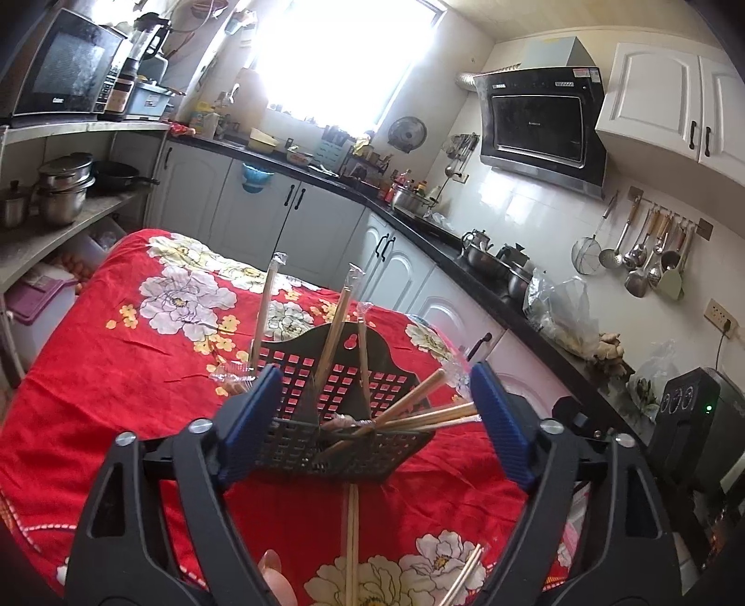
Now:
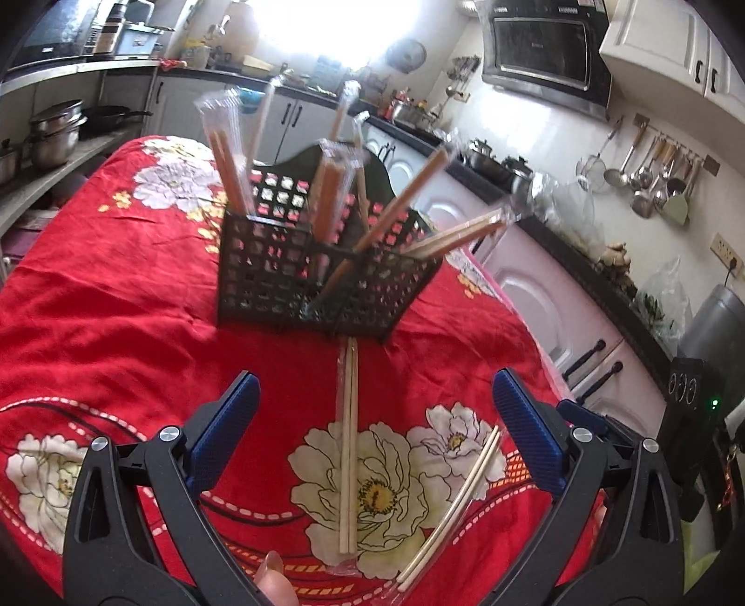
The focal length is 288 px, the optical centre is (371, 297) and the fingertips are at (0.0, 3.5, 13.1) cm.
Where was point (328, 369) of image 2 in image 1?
[333, 514]
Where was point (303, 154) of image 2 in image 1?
[309, 333]
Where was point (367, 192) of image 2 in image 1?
[369, 364]
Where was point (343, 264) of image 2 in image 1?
[347, 441]
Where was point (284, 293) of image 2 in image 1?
[294, 458]
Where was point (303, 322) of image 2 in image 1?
[311, 474]
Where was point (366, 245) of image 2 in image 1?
[368, 430]
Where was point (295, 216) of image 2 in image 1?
[302, 383]
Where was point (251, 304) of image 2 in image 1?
[264, 462]
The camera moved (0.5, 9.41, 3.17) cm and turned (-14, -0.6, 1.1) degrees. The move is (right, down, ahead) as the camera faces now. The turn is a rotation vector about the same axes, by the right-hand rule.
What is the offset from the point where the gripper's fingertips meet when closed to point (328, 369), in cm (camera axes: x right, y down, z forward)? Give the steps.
Match in image 1: (333, 514)
Lens distortion: too large to triangulate
Depth ≈ 23.7 cm
Right of the camera ≈ -3.7 cm
Down from the camera ≈ 6.1 cm
From the fingertips = (right, down, depth) - fingertips = (-3.7, 6.1, 23.7) - (0.0, 3.5, 13.1) = (-3.7, 2.6, 10.6) cm
Would closing now pinch that exact spot? no
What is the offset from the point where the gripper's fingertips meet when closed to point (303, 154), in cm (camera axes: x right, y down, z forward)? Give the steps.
Match in image 1: (309, 333)
Lens distortion: too large to triangulate
Depth ≈ 21.7 cm
Right of the camera ≈ -5.8 cm
Down from the camera ≈ -12.0 cm
From the fingertips = (right, down, depth) - fingertips = (-5.8, -12.0, 21.7) - (0.0, 3.5, 13.1) = (-5.8, -15.5, 8.6) cm
Would closing now pinch that exact spot? no
